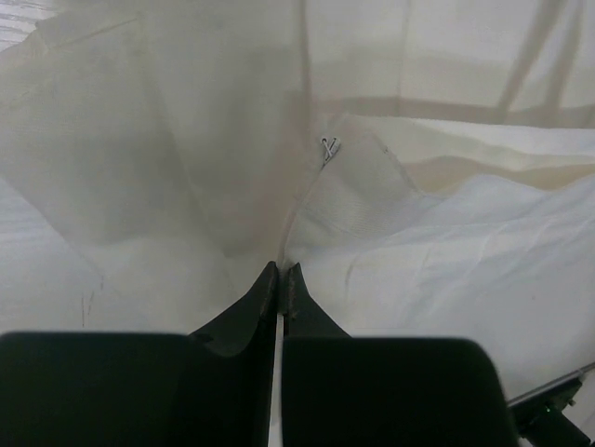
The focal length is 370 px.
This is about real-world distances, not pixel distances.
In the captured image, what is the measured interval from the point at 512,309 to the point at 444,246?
0.171m

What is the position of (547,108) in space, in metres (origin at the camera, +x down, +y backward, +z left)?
(-0.072, -0.218, -0.151)

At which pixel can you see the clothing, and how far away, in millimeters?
[187, 168], 150 millimeters

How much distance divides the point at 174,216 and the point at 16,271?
6.3 cm

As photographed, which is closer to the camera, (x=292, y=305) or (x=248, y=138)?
(x=292, y=305)

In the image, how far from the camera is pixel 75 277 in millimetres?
153

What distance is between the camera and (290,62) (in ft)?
0.478

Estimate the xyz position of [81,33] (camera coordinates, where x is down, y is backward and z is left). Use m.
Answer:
(-0.061, -0.115, 0.069)

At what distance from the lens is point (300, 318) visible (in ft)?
0.289

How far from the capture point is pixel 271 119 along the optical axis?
0.154 meters

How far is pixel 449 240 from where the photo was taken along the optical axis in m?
0.234

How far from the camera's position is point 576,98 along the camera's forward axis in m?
0.226

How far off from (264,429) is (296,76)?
0.128 m

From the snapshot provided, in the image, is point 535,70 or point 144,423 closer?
point 144,423

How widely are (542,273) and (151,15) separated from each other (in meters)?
0.359

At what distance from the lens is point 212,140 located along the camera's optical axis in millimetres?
148

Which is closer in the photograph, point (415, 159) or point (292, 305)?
point (292, 305)

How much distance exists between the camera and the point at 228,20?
130 millimetres
